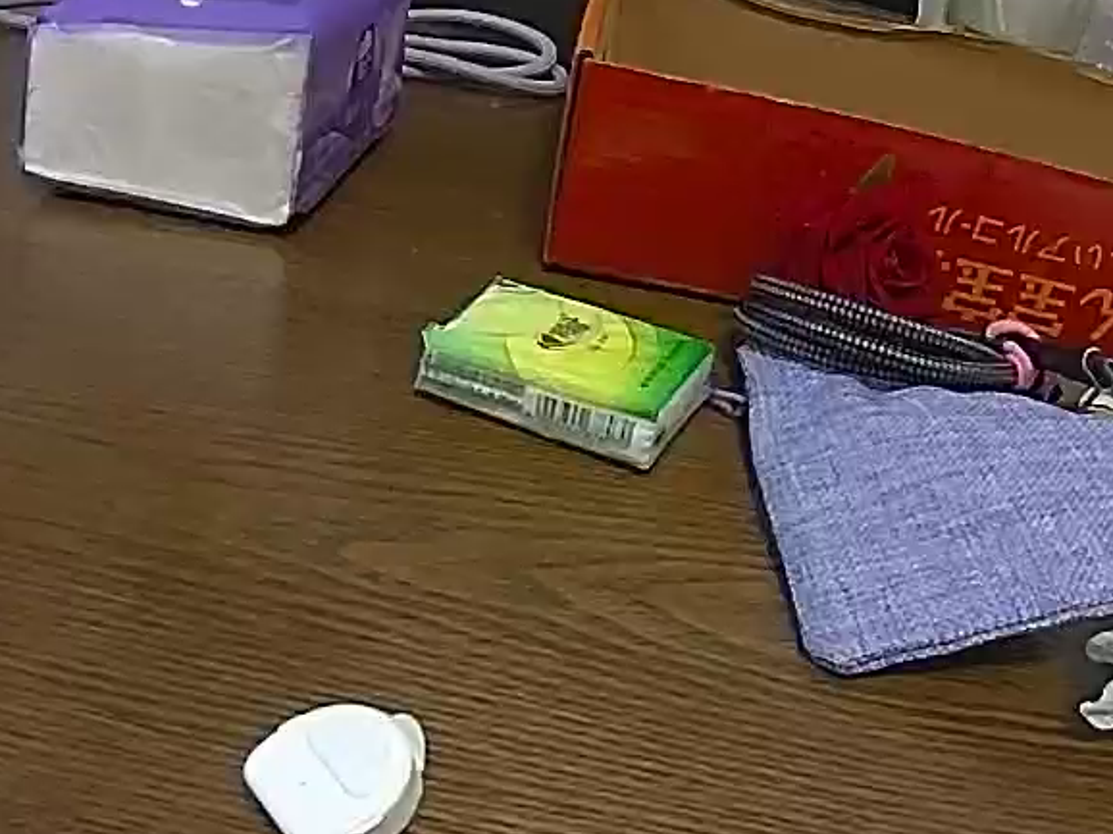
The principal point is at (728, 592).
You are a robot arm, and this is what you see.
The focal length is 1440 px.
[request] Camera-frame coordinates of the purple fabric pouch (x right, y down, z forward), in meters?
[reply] (0.056, -0.013, 0.334)
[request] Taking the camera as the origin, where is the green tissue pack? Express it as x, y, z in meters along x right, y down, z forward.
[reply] (-0.036, -0.050, 0.357)
